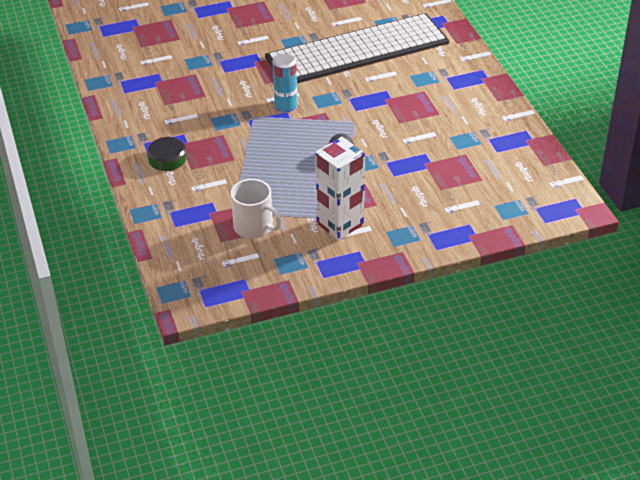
Is the keyboard at column 363, row 47 more in the foreground than the box at column 340, row 188? -> no
Work out whether the spot at column 335, row 155 or the spot at column 303, row 64 is the more distant one. -> spot at column 303, row 64
Distance, the box at column 340, row 188 to the can at column 166, row 153? (Unit: meters) Leave out the unit. -> 0.5
Is the spot at column 352, row 41 nearer to the point the photo was taken from than the spot at column 343, row 171? -> no
